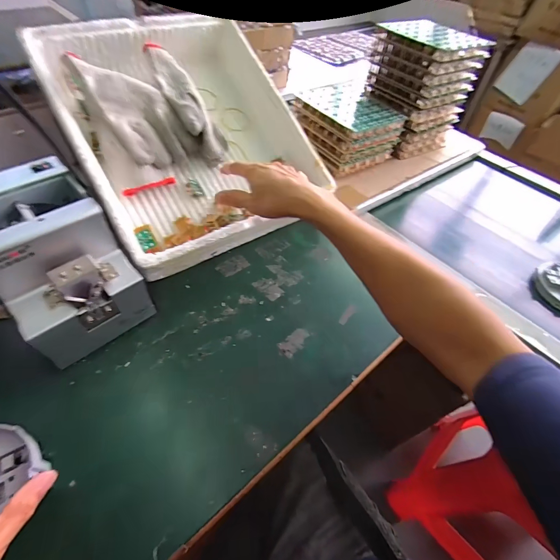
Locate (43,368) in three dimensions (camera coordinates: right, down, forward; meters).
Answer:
(-0.273, 0.102, 0.363)

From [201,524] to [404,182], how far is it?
2.028ft

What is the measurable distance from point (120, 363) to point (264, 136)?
44.5 cm

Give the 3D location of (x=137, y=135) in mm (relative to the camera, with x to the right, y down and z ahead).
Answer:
(-203, -207, 450)

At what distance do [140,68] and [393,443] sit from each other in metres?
1.073

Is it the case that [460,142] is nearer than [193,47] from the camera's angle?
No

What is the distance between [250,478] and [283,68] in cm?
92.3

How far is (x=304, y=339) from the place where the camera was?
1.357 feet

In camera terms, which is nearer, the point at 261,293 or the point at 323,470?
the point at 261,293

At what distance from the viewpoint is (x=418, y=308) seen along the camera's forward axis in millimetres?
299

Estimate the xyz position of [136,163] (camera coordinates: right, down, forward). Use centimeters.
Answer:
(-20.4, -16.5, 44.8)

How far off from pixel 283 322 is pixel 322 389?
0.331 ft

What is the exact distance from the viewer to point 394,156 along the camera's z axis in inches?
27.22

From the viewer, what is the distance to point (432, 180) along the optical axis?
0.677 m

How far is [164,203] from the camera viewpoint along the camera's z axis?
48.3 cm

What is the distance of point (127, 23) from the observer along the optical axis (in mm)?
485

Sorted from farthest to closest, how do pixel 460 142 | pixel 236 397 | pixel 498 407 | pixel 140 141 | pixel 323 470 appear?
pixel 460 142 > pixel 323 470 > pixel 140 141 > pixel 236 397 > pixel 498 407

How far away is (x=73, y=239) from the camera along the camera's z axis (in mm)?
338

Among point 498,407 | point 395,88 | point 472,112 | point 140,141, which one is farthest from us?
point 472,112

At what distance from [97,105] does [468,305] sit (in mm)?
506

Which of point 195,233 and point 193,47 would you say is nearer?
point 195,233

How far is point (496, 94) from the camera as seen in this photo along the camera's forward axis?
1851 millimetres

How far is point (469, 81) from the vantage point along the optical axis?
649mm
